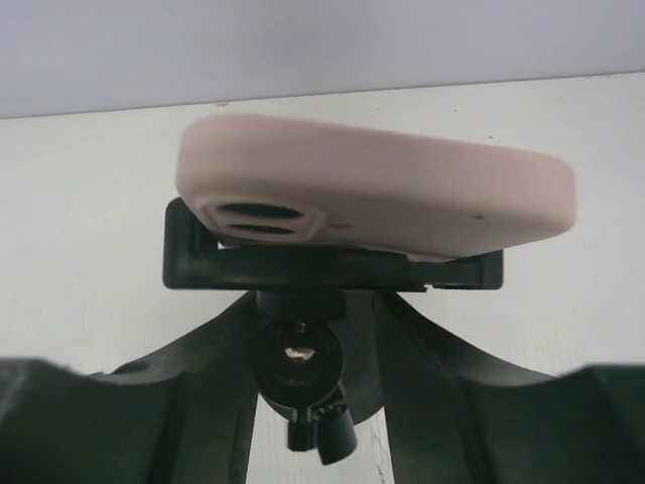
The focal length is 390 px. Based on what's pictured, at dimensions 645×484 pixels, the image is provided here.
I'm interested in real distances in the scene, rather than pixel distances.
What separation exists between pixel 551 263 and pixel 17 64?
40.7 centimetres

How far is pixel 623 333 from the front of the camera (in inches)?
10.77

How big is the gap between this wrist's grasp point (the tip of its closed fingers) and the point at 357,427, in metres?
0.164

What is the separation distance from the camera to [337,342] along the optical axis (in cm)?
11.9

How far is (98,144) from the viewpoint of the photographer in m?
0.325

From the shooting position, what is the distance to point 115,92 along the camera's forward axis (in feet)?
1.011

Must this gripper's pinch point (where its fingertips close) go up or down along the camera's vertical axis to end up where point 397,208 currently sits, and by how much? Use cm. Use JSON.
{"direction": "up", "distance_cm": 2.4}

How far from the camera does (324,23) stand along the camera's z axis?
254mm

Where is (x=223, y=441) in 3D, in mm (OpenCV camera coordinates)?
(-22, 43, 87)

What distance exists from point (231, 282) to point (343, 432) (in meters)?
0.074

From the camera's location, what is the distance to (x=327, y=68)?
296mm

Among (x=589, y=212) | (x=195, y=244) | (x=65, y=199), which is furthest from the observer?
(x=65, y=199)

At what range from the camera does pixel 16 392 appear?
0.111ft

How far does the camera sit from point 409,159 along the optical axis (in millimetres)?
62

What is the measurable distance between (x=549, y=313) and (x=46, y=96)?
16.48 inches

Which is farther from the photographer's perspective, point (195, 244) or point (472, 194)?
point (195, 244)

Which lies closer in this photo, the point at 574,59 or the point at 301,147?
the point at 301,147

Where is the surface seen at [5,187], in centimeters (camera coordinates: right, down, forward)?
(-26.3, -5.0, 32.2)

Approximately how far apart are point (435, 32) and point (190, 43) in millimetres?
167

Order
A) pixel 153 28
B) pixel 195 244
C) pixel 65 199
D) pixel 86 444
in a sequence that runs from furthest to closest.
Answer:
pixel 65 199, pixel 153 28, pixel 195 244, pixel 86 444

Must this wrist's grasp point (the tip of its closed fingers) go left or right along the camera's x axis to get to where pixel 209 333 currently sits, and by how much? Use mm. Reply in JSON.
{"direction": "left", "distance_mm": 27}

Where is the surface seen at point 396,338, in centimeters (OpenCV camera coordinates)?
(1.9, 2.4, 10.3)

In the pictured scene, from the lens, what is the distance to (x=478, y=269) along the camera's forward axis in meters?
0.113

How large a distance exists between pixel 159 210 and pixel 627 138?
0.370m

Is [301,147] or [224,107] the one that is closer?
[301,147]

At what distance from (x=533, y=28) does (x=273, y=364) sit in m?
0.288

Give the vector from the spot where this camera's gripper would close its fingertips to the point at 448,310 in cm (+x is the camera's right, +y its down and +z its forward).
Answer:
(9.2, 2.8, 13.4)
